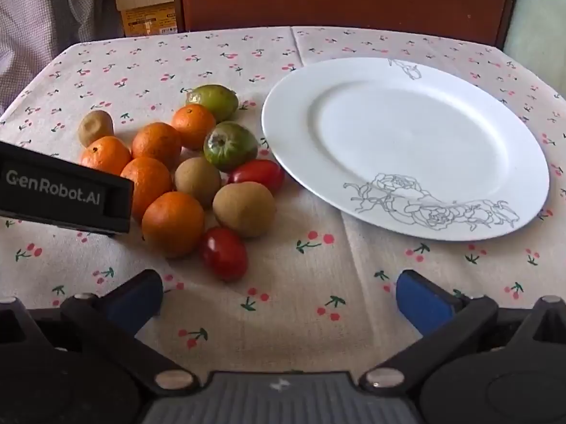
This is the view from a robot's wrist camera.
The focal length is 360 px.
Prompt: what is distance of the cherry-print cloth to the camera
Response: 14.9 cm

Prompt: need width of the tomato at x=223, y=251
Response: 2.6 cm

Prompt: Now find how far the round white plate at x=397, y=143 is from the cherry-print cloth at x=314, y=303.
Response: 12.9 cm

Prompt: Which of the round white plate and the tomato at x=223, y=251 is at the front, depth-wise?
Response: The tomato

